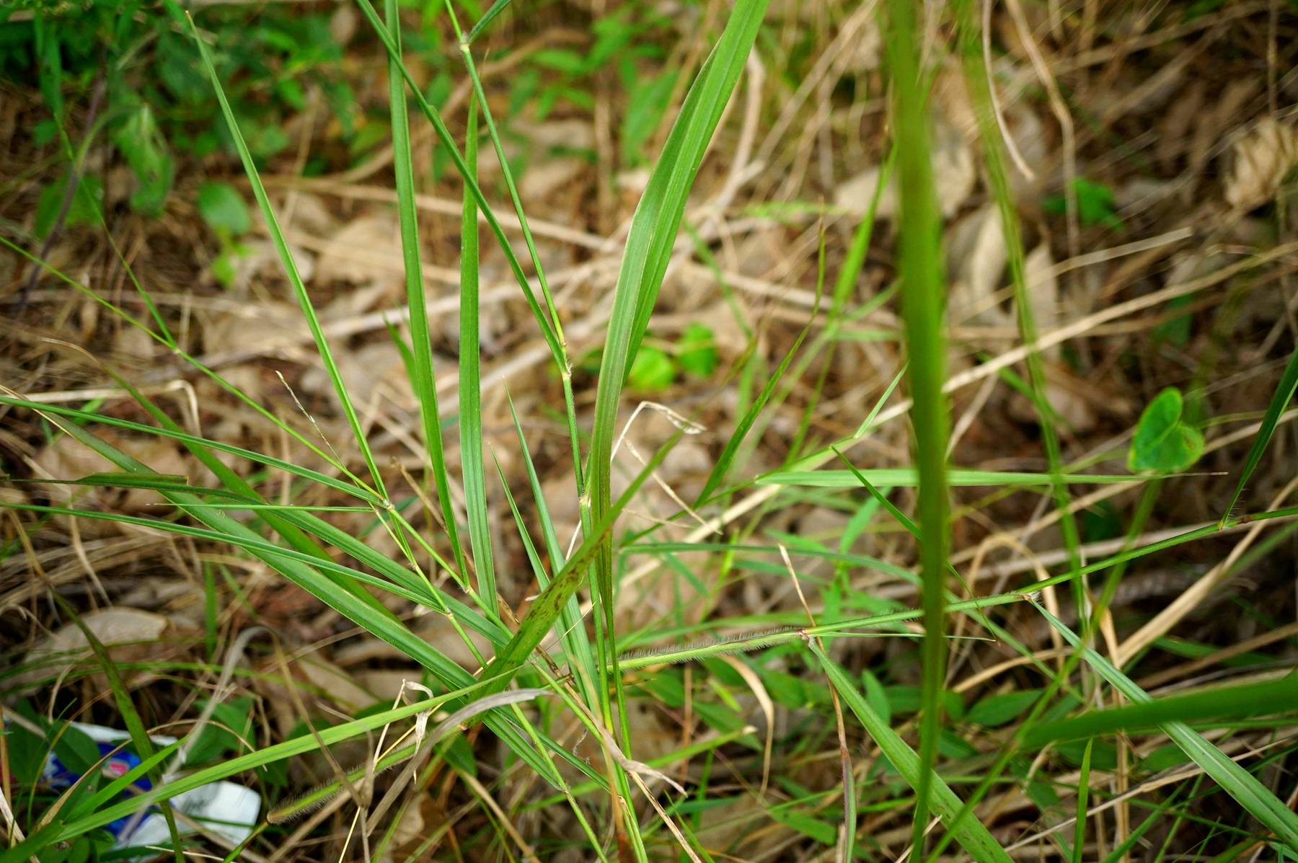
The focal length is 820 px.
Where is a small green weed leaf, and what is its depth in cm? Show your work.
Pixel: (146, 160)
Edges: (135, 108), (156, 214)
Size in pixels = √((156 - 135)² + (214 - 108)²) = 108 px
Physical size ≈ 4.7 cm
Distance from the camera = focal length · physical size / size in pixels = 820 · 4.7 / 108 = 35.7 cm
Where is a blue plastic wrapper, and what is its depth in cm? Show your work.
Pixel: (190, 806)
Edges: (50, 757), (252, 827)
Size in pixels = √((252 - 50)² + (827 - 757)²) = 214 px
Physical size ≈ 7.4 cm
Distance from the camera = focal length · physical size / size in pixels = 820 · 7.4 / 214 = 28.4 cm
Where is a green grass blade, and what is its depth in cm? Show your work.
Pixel: (342, 605)
Edges: (45, 406), (583, 765)
Size in pixels = √((583 - 45)² + (765 - 406)²) = 647 px
Physical size ≈ 18.4 cm
Distance from the camera = focal length · physical size / size in pixels = 820 · 18.4 / 647 = 23.3 cm
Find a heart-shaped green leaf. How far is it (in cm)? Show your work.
Pixel: (1164, 436)
Edges: (1158, 473), (1175, 387)
Size in pixels = √((1175 - 1158)² + (473 - 387)²) = 88 px
Physical size ≈ 3.3 cm
Distance from the camera = focal length · physical size / size in pixels = 820 · 3.3 / 88 = 30.8 cm
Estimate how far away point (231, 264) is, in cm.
42.8
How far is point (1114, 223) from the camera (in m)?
0.450
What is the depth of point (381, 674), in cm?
33.8
